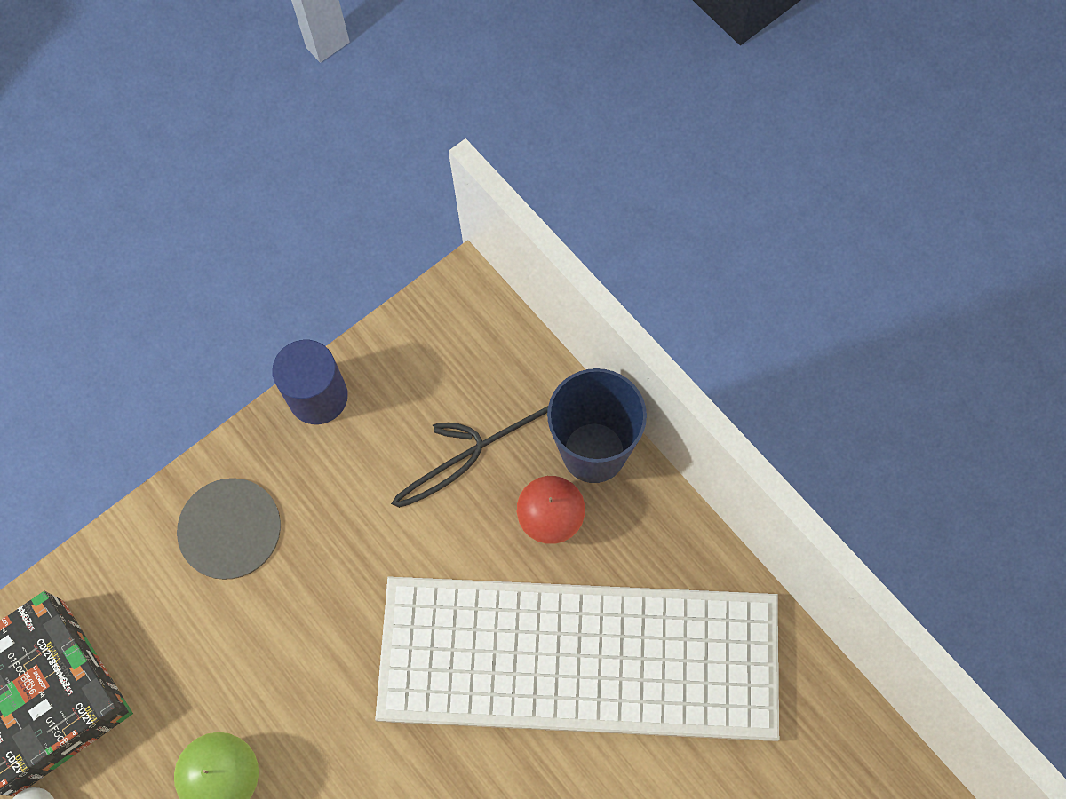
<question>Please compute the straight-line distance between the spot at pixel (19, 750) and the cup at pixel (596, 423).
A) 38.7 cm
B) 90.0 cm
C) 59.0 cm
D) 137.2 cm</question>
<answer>C</answer>
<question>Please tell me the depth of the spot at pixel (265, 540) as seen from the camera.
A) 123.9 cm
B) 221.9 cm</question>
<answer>A</answer>
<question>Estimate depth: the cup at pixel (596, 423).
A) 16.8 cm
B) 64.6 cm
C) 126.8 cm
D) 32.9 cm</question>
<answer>C</answer>
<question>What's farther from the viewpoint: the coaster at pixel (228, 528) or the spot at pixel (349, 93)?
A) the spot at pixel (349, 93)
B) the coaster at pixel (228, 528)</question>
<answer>A</answer>
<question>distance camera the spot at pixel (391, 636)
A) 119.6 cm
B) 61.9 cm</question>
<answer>A</answer>
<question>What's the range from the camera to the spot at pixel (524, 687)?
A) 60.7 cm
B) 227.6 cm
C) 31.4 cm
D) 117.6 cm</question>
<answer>D</answer>
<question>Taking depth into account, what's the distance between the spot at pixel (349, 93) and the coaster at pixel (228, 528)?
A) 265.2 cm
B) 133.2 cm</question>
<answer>B</answer>
